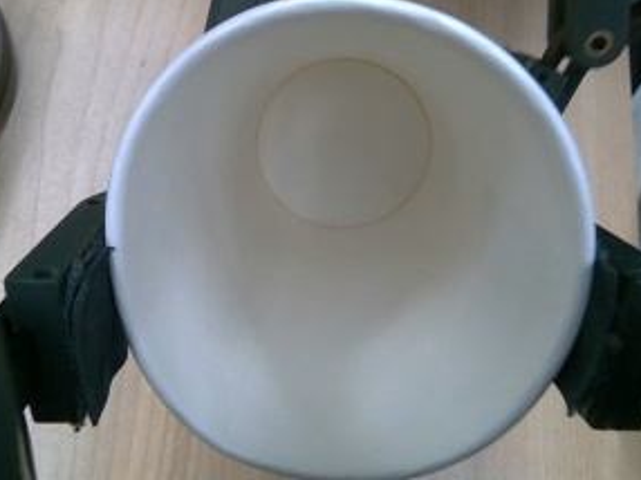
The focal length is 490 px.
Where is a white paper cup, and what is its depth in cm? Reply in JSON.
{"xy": [328, 348], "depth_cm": 9.2}
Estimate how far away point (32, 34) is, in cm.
18.8
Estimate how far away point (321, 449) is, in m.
0.077
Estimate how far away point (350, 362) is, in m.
0.089
